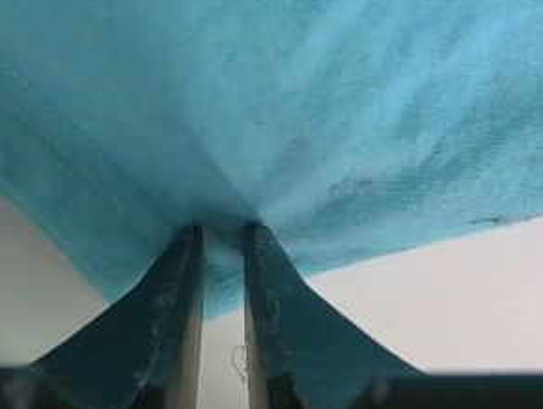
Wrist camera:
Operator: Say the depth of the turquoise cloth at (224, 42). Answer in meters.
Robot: 0.120 meters
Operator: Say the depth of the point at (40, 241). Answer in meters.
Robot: 0.153 meters
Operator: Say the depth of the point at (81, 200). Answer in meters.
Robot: 0.140 meters
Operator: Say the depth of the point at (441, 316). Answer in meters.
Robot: 0.176 meters
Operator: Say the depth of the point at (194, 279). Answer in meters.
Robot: 0.119 meters
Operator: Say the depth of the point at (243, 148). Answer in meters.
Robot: 0.133 meters
